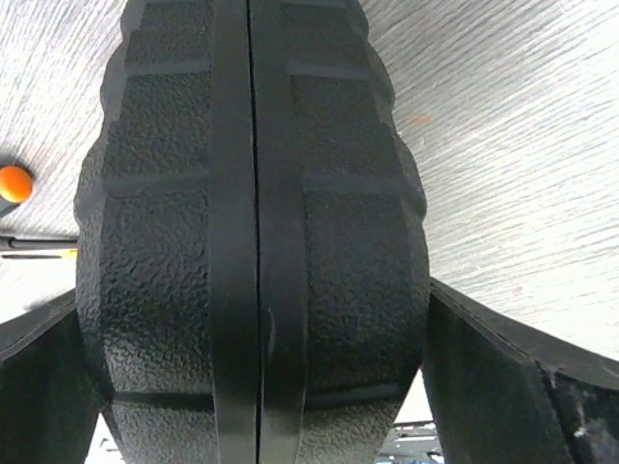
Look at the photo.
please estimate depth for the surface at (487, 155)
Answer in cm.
20.2 cm
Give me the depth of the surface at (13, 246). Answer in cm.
36.1 cm
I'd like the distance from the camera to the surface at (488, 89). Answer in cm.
18.2 cm
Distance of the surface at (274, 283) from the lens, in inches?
3.3 in
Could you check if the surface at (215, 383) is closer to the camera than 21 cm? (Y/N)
Y
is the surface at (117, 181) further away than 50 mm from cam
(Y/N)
Y
